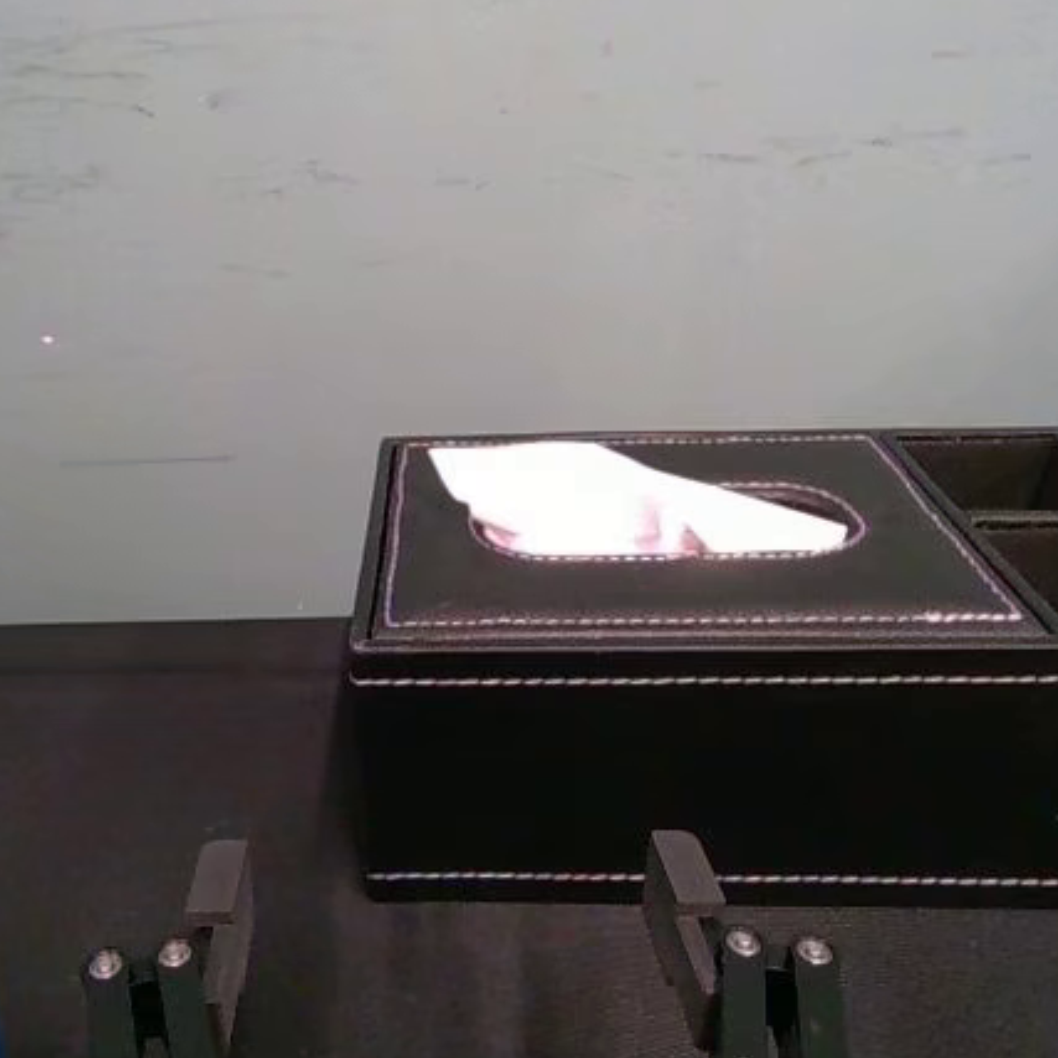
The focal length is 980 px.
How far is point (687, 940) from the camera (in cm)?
15.7
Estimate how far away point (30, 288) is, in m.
0.611
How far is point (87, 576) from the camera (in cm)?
72.4
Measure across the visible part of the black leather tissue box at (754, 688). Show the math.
True span ≈ 15.0 cm
Edge pixels: (754, 434), (754, 900)
Span in the image = 900 − 434 = 466 px
